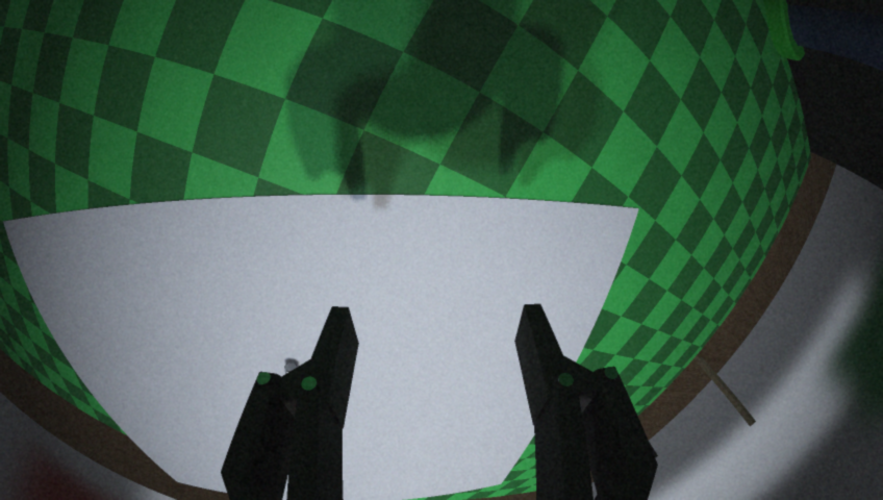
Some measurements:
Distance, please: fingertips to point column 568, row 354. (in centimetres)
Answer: 18.7
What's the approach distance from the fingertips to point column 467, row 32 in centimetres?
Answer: 8.2
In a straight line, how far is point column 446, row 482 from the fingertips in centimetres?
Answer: 37.2
